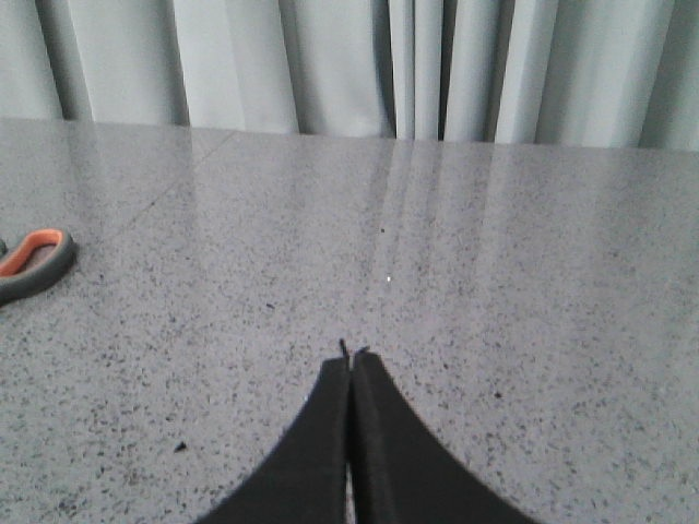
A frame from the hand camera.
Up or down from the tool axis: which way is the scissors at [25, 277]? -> down
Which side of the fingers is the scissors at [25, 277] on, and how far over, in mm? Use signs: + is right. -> -177
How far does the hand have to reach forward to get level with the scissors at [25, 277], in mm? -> 175
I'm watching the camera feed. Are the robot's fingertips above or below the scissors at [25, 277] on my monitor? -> below
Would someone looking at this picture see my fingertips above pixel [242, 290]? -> no
